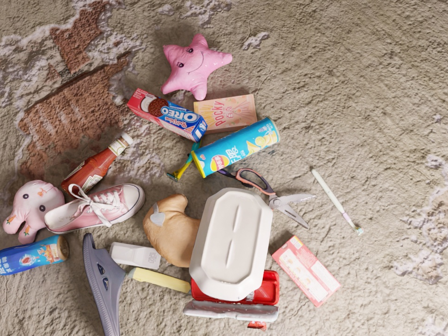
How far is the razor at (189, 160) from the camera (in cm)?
106.5
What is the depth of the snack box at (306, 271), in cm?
97.8
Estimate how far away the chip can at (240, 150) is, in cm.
104.1
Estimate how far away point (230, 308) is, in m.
0.873
